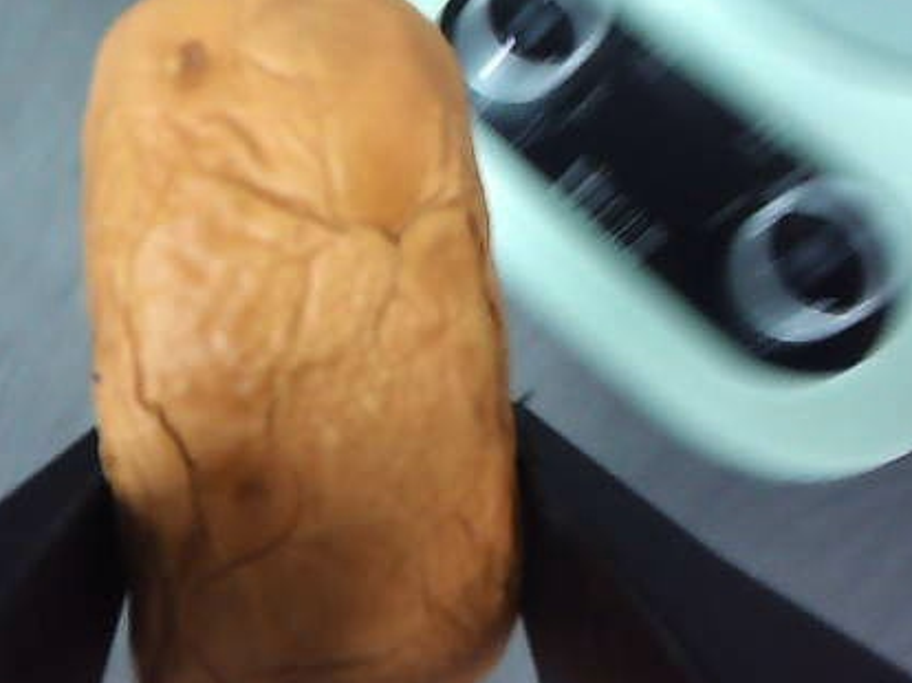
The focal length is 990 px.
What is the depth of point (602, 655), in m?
0.086
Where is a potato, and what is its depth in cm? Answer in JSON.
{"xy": [305, 415], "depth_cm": 10.4}
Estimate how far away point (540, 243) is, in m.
0.260
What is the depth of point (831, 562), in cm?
28.5
